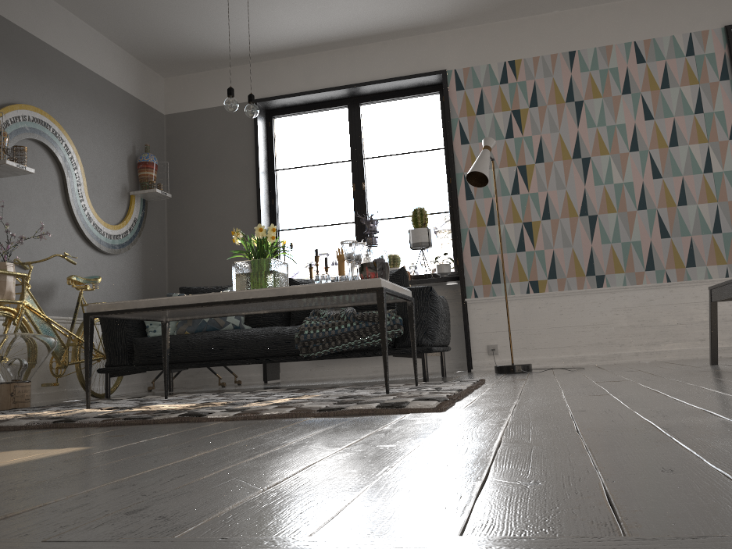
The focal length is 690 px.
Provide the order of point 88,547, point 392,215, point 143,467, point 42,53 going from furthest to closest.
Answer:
point 392,215
point 42,53
point 143,467
point 88,547

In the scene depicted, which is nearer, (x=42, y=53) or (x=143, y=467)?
(x=143, y=467)

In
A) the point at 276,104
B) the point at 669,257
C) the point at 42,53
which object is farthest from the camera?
the point at 276,104

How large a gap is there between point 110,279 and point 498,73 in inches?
146

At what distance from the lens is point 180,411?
2577 millimetres

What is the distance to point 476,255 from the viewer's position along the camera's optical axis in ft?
19.1

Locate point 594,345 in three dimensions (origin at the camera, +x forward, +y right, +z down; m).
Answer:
(5.51, 1.81, 0.56)

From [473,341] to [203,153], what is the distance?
307 centimetres

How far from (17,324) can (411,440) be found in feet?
11.7

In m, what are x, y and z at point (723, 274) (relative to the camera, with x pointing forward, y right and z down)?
(5.33, 2.76, 0.00)

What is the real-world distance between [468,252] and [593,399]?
3621mm

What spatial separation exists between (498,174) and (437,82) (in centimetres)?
107

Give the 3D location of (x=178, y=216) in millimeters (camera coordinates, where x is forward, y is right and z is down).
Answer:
(6530, -1775, -549)

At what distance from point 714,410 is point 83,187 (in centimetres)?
482

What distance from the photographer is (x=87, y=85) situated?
5514 mm

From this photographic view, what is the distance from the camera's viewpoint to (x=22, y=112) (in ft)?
15.5

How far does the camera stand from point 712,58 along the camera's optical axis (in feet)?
18.0

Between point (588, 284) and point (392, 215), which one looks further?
point (392, 215)

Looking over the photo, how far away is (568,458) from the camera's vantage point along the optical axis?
1157 millimetres

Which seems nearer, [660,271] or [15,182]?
[15,182]

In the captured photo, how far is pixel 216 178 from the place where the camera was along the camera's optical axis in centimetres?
648

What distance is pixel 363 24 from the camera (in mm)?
5853

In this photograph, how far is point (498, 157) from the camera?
230 inches
